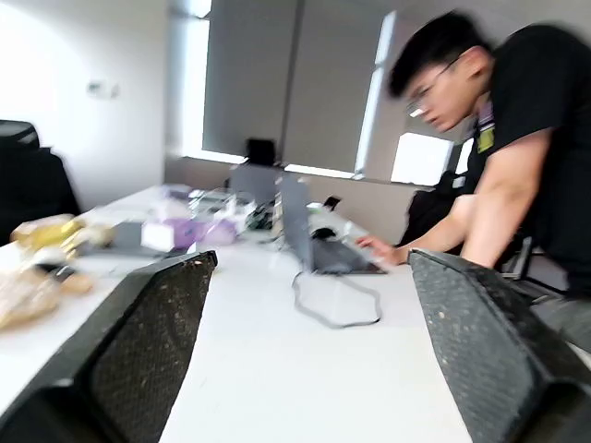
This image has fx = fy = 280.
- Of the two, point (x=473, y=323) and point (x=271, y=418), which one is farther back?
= point (x=271, y=418)
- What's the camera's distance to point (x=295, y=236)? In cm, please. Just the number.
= 76.5
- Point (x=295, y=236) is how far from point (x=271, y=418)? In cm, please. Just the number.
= 50.2
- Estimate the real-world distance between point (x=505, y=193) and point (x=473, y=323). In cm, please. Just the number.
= 75.1
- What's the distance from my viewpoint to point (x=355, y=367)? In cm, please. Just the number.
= 40.6
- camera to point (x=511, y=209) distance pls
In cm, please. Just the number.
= 66.2
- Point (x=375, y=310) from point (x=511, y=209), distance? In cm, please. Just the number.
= 41.0
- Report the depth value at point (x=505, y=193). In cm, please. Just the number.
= 66.3
